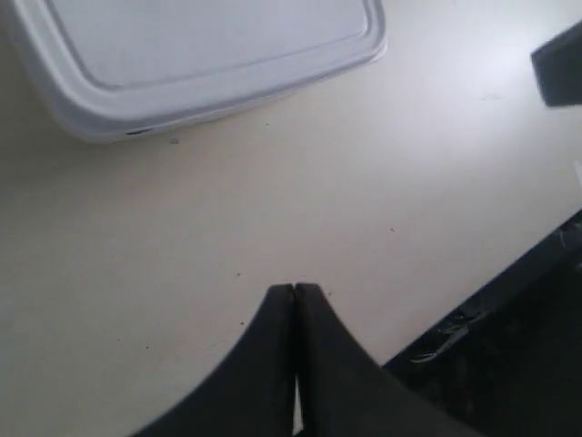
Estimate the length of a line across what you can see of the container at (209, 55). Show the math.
True size ≈ 14.8 cm
Edge pixels: (27, 71), (344, 71)
Size in pixels = 344 − 27 = 317 px
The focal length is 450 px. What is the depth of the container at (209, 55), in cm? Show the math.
Depth = focal length × true size ÷ size in pixels = 450 × 14.8 ÷ 317 = 21.0 cm
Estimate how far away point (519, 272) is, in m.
0.388
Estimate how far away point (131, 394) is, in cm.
22.7
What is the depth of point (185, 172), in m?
0.255
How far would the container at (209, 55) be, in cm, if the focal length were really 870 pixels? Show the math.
Depth = focal length × true size ÷ size in pixels = 870 × 14.8 ÷ 317 = 40.6 cm
